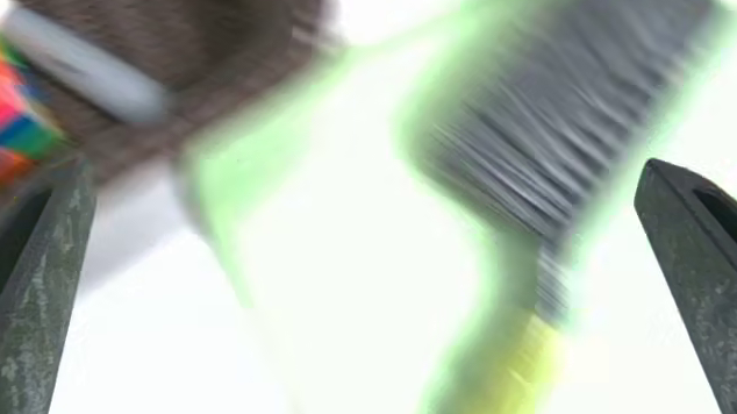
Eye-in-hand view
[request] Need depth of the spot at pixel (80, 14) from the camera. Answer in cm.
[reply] ~35.4 cm.
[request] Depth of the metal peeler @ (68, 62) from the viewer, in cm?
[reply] ~31.9 cm.
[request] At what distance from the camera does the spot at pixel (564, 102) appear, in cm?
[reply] ~32.0 cm.
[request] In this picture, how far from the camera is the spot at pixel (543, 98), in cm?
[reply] ~32.0 cm.
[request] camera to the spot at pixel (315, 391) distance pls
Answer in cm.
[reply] ~33.9 cm.
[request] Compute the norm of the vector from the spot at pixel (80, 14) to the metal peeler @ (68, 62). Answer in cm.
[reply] ~4.7 cm.
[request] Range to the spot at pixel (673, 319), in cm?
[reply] ~34.7 cm.
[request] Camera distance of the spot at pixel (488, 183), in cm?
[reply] ~32.5 cm.
